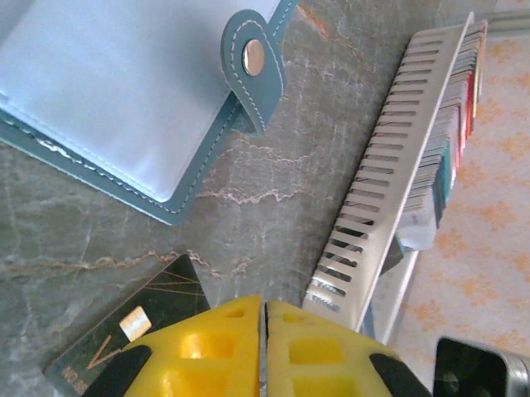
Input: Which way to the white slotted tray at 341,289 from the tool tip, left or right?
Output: right
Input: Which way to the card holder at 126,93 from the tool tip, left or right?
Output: left
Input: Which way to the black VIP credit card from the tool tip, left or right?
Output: left
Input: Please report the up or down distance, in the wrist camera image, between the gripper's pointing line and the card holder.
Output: 0.061 metres up
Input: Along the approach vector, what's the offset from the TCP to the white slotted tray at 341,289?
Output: 0.085 metres
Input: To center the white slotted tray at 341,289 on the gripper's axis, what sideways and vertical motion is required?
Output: 0.046 metres right; 0.063 metres down
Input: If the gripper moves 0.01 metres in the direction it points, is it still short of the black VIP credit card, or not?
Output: yes
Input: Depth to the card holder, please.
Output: 0.081 metres
